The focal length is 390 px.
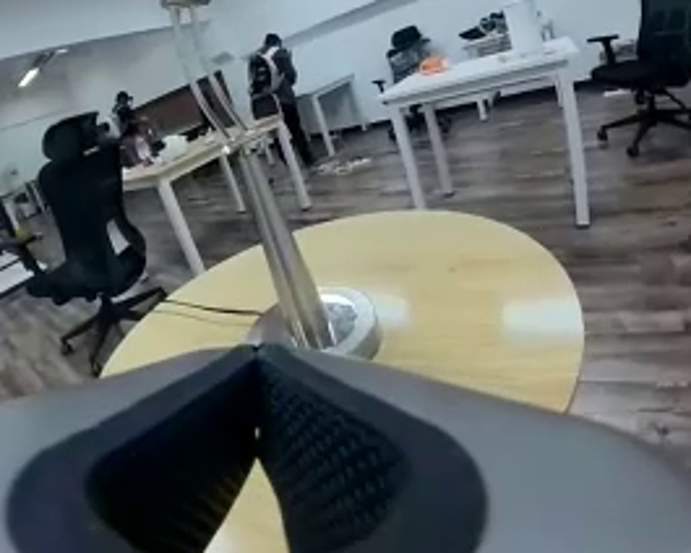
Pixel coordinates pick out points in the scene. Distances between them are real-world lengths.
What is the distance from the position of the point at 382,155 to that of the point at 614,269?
96.36 inches

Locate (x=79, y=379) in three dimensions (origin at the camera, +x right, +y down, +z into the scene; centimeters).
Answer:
(-124.3, 57.8, 169.8)

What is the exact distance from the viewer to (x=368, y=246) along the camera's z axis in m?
0.657

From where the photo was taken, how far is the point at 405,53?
3754 millimetres

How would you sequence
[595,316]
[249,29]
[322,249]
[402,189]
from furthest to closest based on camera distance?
[249,29], [402,189], [595,316], [322,249]

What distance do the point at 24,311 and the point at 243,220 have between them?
193.6 cm

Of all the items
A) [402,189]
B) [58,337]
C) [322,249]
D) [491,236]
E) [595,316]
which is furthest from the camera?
[402,189]

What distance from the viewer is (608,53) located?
219.8 cm

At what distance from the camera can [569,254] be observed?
1.660 meters

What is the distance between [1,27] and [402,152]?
3.955m

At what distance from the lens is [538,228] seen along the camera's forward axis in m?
1.891

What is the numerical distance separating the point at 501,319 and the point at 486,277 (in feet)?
0.258

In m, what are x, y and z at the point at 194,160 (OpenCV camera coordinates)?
(-0.831, -0.620, 2.002)

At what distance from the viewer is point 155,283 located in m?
2.472

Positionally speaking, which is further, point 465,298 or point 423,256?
point 423,256

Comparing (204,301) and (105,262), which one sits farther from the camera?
(105,262)

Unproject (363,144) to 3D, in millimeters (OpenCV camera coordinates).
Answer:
(229, -1388, 4111)

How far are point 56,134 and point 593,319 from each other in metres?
2.152

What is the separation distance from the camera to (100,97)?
468.0cm

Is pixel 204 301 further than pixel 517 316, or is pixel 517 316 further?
pixel 204 301

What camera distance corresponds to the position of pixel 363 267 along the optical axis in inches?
23.72

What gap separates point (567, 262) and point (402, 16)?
3444 millimetres

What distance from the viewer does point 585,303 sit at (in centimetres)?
141.0
